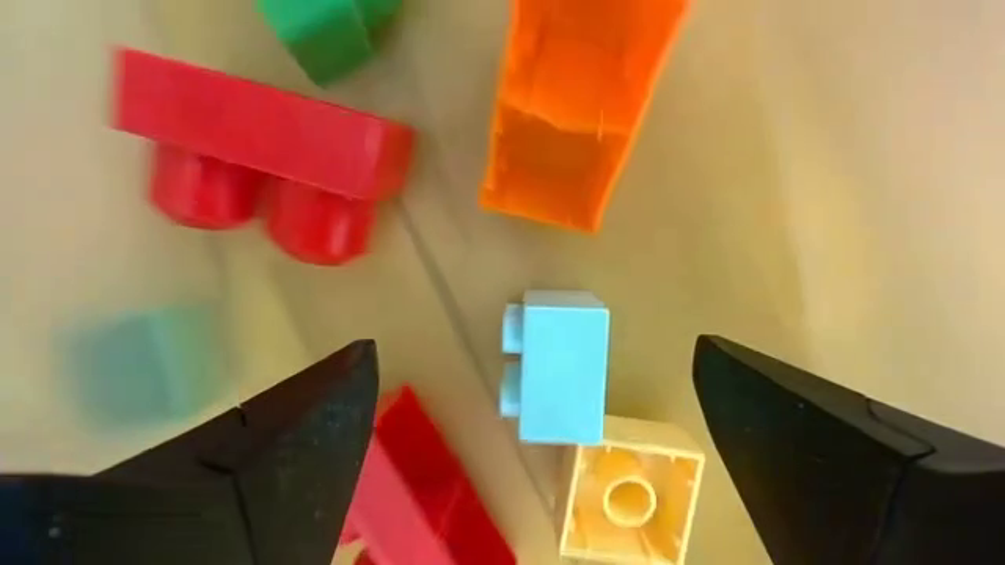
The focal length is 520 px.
The 3D distance between the green block @ (x=330, y=30) and the orange block @ (x=588, y=47) comes to 5.9 cm.
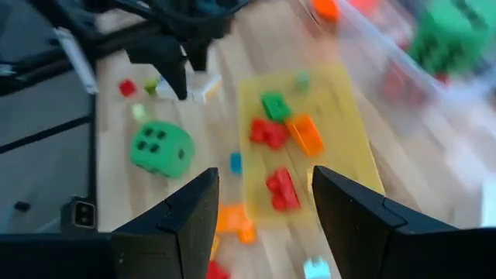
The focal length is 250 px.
The 3D distance between the green block @ (x=163, y=149) and the light-blue block @ (x=315, y=267) comes to 27.8 cm.
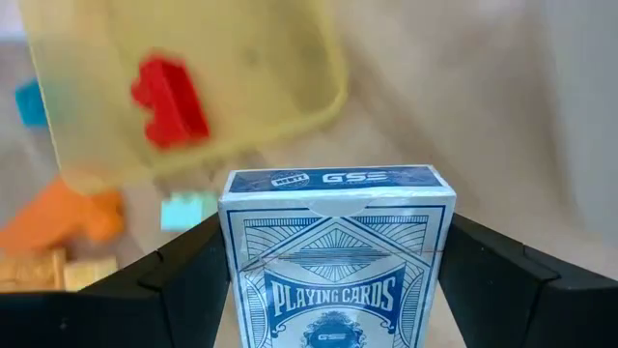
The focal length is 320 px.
The 3D distance between the red two-stud block @ (x=164, y=93) and the yellow tray @ (x=256, y=46) comes to 7.8 cm.
